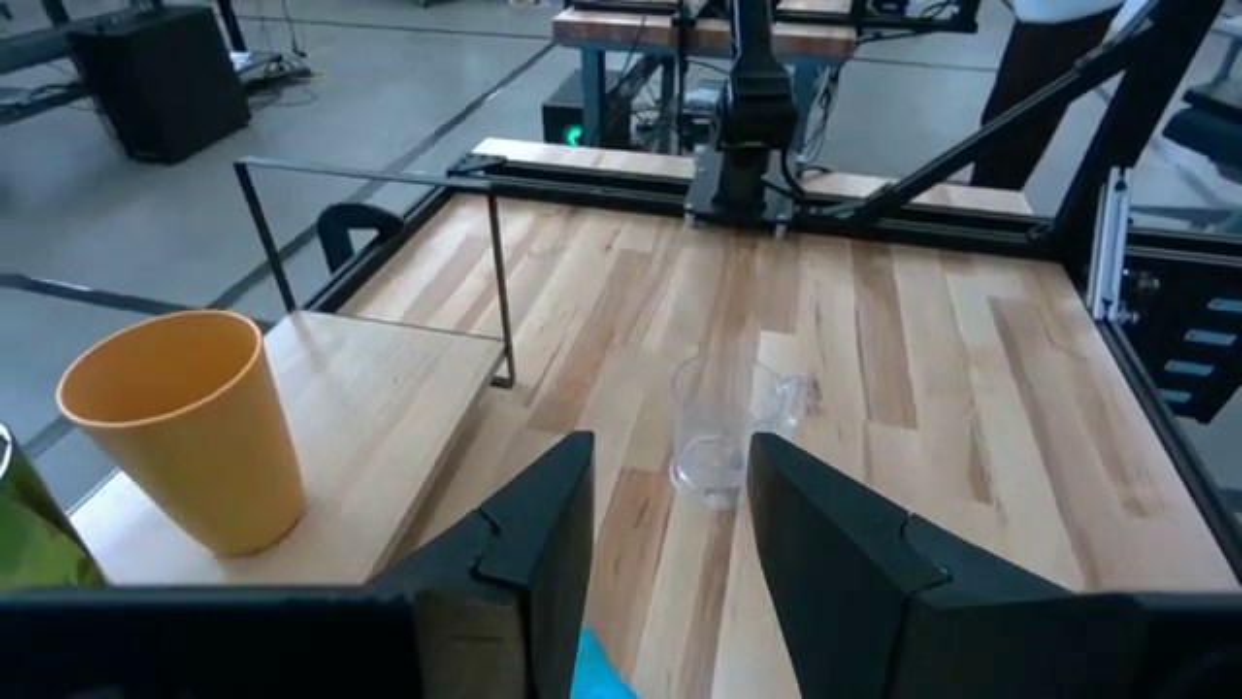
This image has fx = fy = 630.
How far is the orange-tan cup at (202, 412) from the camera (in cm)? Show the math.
True size ≈ 13.5 cm
Edge pixels: (120, 331), (301, 510)
Size in pixels = sqrt((301 - 120)^2 + (510 - 331)^2) = 255 px
Distance from the camera = focal length * true size / size in pixels = 630 * 13.5 / 255 = 33.4 cm
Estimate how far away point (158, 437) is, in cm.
27.7
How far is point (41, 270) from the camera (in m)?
2.342
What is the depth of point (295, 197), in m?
2.831
